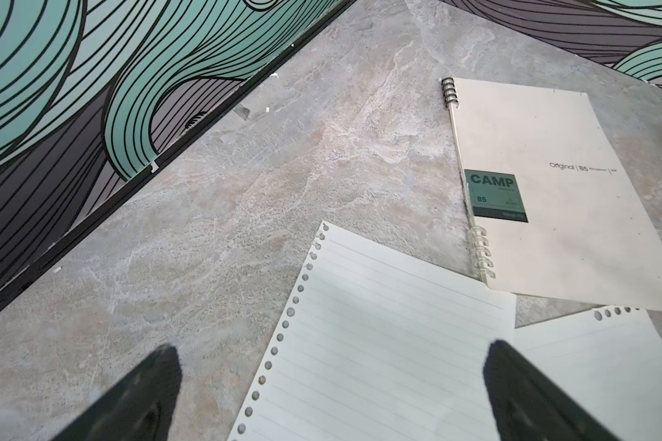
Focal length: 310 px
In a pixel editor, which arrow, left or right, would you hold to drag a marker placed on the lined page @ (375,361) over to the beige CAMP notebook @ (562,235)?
right

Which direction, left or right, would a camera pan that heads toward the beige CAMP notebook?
right

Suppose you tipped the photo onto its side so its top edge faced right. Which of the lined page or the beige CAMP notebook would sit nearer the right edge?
the beige CAMP notebook

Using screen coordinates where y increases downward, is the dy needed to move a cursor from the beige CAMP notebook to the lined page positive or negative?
positive

